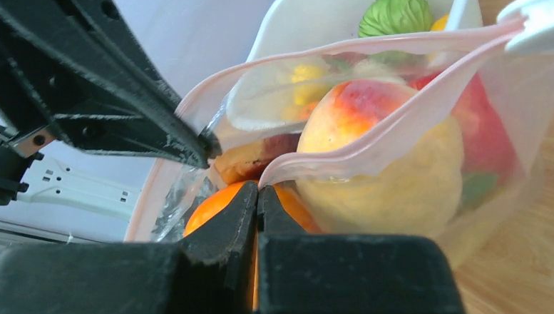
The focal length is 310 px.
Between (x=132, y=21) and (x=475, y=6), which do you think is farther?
(x=132, y=21)

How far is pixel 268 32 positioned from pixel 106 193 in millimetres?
383

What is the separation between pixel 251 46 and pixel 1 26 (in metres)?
0.774

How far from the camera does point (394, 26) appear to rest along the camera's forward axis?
0.408 metres

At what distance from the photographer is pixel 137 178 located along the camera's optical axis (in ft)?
2.634

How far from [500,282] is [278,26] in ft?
1.600

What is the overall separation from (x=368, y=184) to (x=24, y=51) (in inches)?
6.34

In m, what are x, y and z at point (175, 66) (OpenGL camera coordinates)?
(-0.253, 0.226, -0.755)

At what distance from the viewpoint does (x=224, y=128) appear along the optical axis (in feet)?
0.489

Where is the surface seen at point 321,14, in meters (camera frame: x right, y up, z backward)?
(0.080, 0.254, -0.541)

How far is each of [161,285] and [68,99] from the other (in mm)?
149

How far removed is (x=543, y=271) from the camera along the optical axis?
11.10 inches

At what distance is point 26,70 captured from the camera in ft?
0.423

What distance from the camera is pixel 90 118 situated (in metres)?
0.147

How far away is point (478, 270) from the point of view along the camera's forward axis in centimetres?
31.4

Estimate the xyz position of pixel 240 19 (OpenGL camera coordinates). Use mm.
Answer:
(-98, 367, -808)

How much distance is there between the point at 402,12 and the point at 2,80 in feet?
1.391

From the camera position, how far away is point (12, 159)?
15.66 inches

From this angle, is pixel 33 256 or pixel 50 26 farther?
pixel 50 26

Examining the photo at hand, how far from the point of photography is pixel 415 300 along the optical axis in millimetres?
30

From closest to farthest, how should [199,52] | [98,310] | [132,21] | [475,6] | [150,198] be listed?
[98,310] → [150,198] → [475,6] → [132,21] → [199,52]

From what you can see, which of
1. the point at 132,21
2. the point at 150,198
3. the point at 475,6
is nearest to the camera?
the point at 150,198

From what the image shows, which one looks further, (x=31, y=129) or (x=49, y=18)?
(x=31, y=129)
